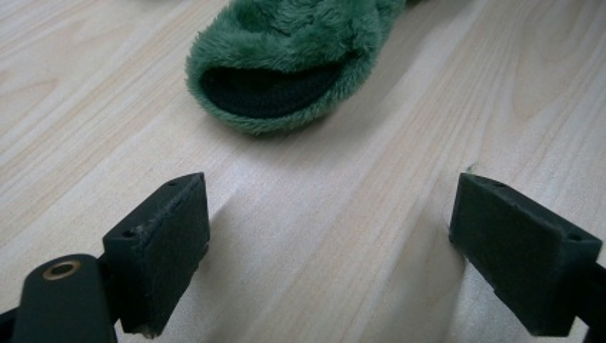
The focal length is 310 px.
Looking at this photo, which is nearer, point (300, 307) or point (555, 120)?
point (300, 307)

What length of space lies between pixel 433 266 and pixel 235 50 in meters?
0.10

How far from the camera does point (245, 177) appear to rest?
11.3 centimetres

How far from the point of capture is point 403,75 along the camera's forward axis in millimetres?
133

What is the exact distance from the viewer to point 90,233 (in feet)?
0.34

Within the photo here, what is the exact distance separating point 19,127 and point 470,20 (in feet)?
0.66

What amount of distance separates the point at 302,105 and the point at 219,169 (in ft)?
0.13

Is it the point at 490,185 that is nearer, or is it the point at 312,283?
the point at 490,185

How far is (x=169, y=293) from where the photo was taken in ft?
0.22

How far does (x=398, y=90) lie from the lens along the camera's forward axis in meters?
0.13

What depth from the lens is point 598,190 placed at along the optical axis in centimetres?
11.0

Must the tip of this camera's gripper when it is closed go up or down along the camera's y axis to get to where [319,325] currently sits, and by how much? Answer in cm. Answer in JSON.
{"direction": "down", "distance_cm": 3.9}

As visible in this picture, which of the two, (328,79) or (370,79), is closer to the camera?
(328,79)

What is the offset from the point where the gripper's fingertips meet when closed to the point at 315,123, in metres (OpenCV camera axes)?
(-0.005, -0.026, 0.009)

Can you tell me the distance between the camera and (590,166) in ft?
0.38

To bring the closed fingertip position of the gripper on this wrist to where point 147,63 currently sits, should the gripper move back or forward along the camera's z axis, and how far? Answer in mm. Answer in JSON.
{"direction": "forward", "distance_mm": 23}

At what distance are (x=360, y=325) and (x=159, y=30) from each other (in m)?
0.15

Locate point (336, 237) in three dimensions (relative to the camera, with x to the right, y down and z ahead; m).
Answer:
(0.011, 0.022, 0.104)

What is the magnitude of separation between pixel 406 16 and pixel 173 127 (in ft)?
0.39

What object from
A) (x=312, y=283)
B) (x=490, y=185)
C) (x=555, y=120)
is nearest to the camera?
(x=490, y=185)

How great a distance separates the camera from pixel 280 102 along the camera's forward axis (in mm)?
106

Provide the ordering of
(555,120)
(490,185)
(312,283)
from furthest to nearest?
(555,120) > (312,283) > (490,185)

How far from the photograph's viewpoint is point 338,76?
0.10 metres

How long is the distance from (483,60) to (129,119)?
0.502ft

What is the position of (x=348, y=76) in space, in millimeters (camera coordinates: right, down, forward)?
(15, -31, 102)

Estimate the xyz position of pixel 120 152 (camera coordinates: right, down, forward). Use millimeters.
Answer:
(-69, -7, 117)

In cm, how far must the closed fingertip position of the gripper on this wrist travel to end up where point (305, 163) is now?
1.4
